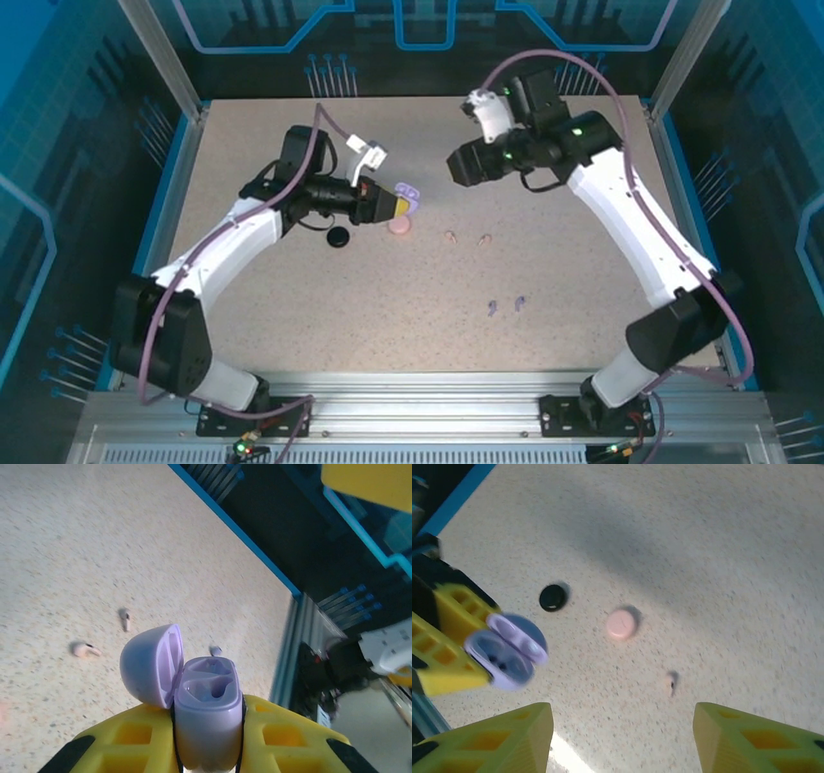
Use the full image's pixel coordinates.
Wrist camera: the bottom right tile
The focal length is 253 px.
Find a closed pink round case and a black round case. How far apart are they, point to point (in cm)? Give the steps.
Closed pink round case: at (621, 623), depth ≈ 38.3 cm
Black round case: at (554, 597), depth ≈ 42.6 cm
Offset in the image plane ≈ 12.2 cm
Depth offset = 42.6 - 38.3 = 4.3 cm
Straight-line distance = sqrt(offset in the image plane^2 + depth offset^2) = sqrt(12.2^2 + 4.3^2) = 12.9 cm
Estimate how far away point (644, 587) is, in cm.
41.1
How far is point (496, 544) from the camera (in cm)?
51.7
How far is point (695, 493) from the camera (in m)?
0.435
